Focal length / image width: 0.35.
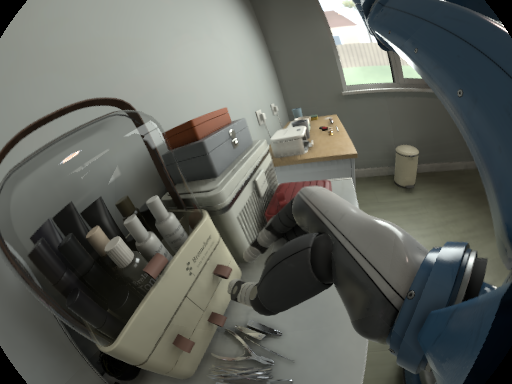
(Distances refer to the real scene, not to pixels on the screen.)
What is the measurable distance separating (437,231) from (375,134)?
1.093m

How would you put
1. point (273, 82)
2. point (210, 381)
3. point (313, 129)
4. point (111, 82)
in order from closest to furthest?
point (210, 381) < point (111, 82) < point (313, 129) < point (273, 82)

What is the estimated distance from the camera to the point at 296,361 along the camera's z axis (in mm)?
159

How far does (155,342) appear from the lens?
0.420 feet

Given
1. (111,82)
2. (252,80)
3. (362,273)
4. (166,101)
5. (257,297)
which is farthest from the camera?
(252,80)

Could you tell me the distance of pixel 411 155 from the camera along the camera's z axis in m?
1.156

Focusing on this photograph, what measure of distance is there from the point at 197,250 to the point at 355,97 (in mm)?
1805

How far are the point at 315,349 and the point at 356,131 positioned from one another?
1838mm

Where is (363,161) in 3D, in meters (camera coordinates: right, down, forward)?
(1.148, -0.326, 1.668)

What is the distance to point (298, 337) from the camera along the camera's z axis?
19.0cm

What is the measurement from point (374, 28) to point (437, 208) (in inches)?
67.19

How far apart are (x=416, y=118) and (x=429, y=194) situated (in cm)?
76.4

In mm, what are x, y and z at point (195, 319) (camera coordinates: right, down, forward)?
(-82, 173, 192)

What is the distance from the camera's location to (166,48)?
1.199 feet

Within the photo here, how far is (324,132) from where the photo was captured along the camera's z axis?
0.961 m

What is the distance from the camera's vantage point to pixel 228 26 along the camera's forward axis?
2.272 ft

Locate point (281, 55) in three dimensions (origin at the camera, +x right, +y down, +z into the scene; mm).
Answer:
(242, -1296, 1355)

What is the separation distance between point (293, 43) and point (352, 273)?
187.2 cm

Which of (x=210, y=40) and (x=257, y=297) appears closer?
(x=257, y=297)

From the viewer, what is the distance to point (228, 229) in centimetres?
29.7

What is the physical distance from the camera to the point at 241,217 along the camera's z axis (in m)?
0.316

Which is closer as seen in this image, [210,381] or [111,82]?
[210,381]

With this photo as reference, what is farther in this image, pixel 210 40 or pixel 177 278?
pixel 210 40
